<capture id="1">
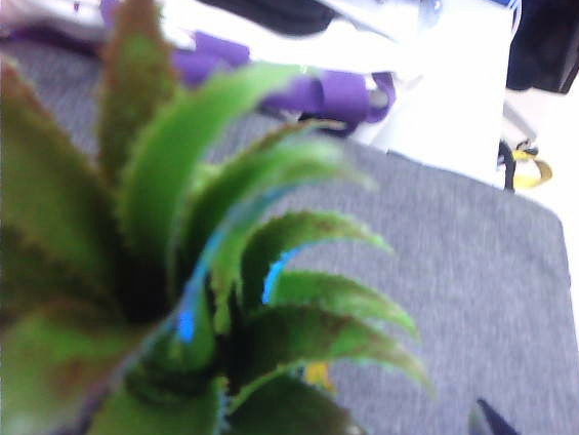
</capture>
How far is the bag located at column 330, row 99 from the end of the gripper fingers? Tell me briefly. About 25.3 cm from the bag located at column 330, row 99.
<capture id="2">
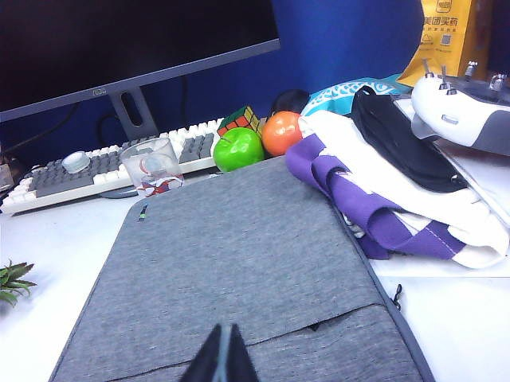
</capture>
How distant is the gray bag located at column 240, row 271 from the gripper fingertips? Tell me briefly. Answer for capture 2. Roughly 26.3 cm.
